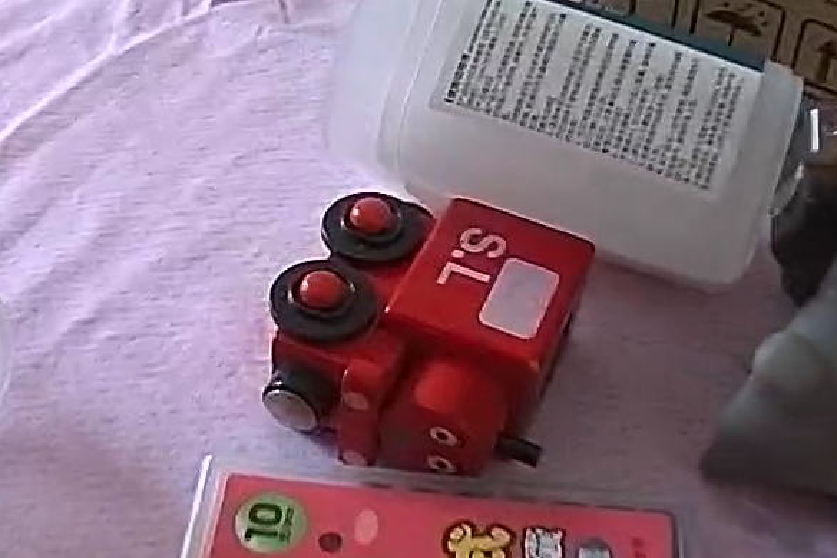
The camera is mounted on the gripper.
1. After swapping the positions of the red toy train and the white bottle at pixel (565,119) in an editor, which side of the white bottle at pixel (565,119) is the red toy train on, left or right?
right
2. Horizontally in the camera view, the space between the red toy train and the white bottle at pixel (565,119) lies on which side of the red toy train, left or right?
right
